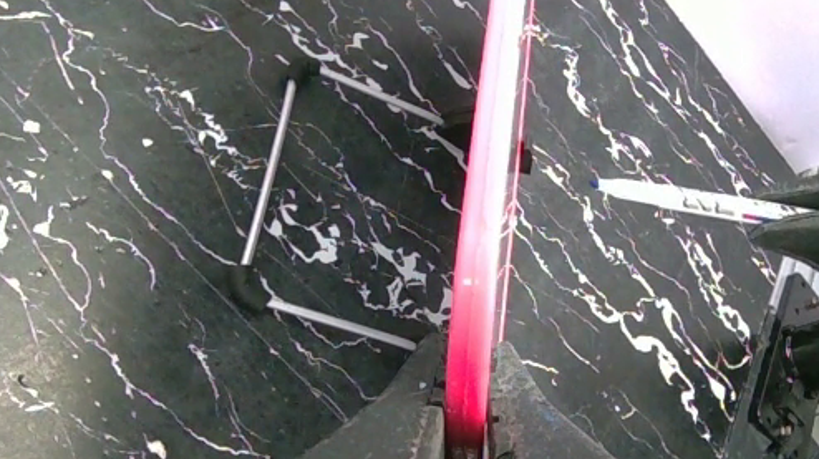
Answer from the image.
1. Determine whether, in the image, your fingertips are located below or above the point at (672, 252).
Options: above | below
below
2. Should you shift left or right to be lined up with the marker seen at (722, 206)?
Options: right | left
right
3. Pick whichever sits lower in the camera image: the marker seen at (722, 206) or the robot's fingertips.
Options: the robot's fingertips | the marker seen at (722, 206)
the robot's fingertips
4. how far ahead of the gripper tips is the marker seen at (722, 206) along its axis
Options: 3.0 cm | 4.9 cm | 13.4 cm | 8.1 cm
13.4 cm
